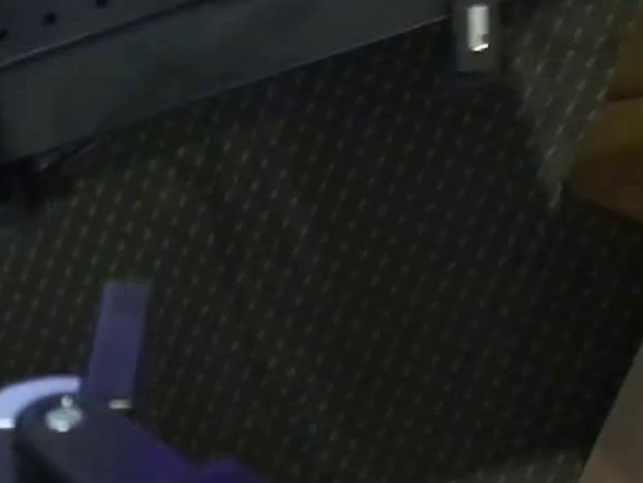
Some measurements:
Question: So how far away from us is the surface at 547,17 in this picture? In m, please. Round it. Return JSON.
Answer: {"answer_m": 1.2}

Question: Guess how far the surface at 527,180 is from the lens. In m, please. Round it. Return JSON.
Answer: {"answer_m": 1.2}

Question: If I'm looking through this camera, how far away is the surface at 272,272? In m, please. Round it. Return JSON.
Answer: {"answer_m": 1.2}

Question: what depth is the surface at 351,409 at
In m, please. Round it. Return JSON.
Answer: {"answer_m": 1.3}

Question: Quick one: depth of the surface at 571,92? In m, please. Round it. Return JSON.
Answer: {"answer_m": 1.2}

